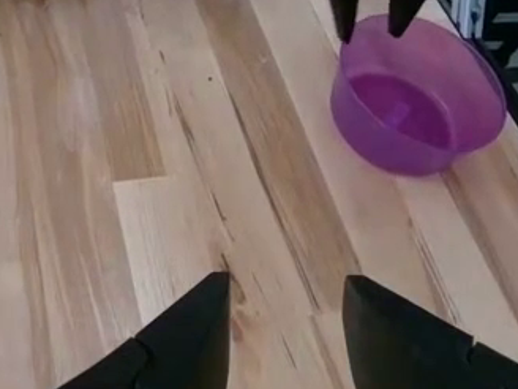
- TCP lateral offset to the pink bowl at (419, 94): 4.8 in to the right
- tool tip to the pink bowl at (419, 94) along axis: 12.2 in
